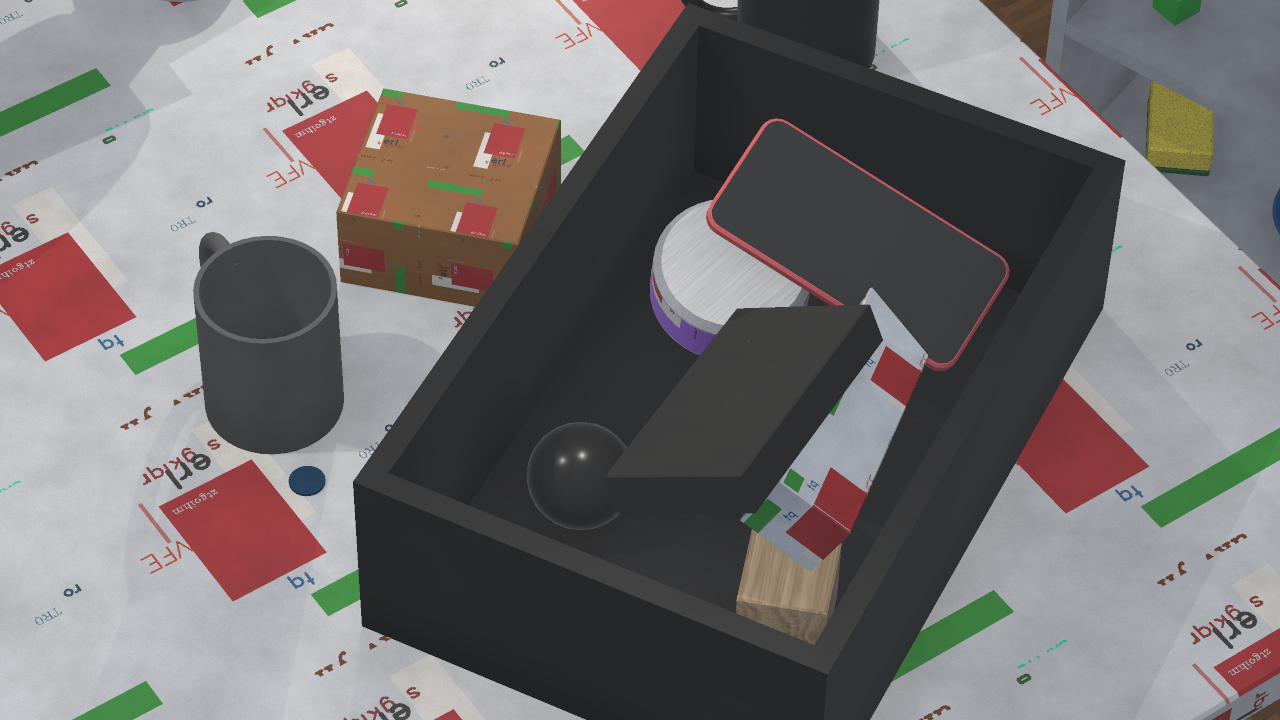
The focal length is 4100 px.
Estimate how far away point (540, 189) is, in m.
2.264
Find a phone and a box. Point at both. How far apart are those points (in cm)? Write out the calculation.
Phone: pixel (856, 239), depth ~ 216.2 cm
Box: pixel (744, 410), depth ~ 205.0 cm
Offset in the image plane ~ 10.8 cm
Depth offset = 216.2 - 205.0 = 11.2 cm
Total distance = sqrt(offset in the image plane**2 + depth offset**2) = sqrt(10.8**2 + 11.2**2) = 15.6 cm
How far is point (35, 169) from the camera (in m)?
2.338
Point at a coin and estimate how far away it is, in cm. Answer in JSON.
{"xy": [306, 480], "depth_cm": 219.1}
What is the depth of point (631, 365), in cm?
224.5
